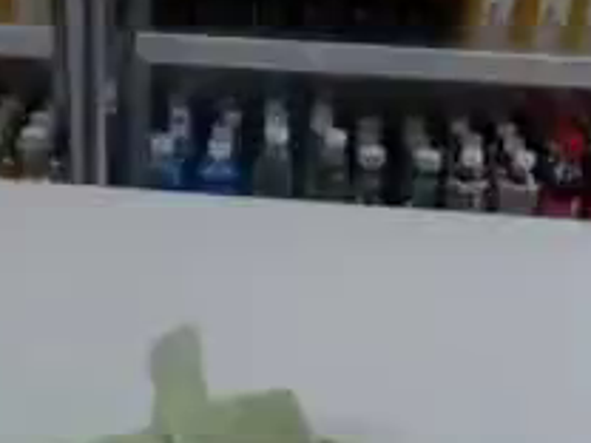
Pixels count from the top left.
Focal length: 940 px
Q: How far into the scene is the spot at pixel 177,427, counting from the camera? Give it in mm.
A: 370
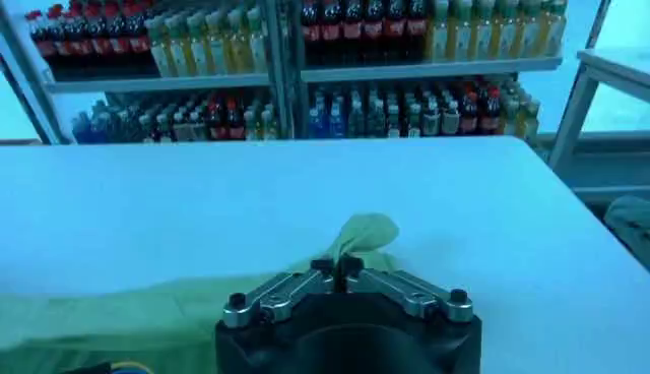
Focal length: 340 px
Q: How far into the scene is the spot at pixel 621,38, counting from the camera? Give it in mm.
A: 1637
